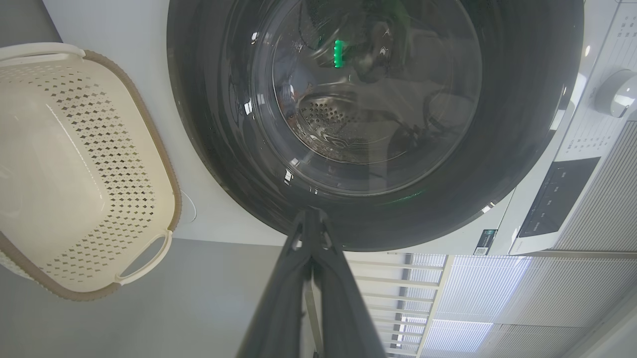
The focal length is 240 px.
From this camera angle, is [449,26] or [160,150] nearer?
[449,26]

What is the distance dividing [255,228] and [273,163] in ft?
0.582

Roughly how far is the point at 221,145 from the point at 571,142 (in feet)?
1.533

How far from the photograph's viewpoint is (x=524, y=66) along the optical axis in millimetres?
230

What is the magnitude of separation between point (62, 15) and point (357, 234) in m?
0.533

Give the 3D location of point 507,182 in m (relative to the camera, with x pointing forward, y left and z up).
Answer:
(0.291, -0.228, -0.011)

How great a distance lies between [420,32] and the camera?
0.273 m

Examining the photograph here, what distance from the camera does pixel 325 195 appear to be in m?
0.377

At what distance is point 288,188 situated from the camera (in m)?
0.372

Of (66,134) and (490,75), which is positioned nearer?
(490,75)

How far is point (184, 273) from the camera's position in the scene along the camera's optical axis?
610 millimetres

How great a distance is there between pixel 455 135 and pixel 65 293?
0.509 m

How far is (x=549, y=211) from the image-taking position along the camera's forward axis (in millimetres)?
369

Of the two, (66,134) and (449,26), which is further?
(66,134)

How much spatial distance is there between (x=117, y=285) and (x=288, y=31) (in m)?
0.401

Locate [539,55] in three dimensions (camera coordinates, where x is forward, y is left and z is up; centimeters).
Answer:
(21.8, -20.6, 11.1)

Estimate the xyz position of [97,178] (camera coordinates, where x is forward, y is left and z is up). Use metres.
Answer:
(0.405, 0.387, -0.009)

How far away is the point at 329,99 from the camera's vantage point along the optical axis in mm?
333

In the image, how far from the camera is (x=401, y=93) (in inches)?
12.18

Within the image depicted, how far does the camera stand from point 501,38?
23.6cm

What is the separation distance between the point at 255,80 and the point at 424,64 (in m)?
0.212
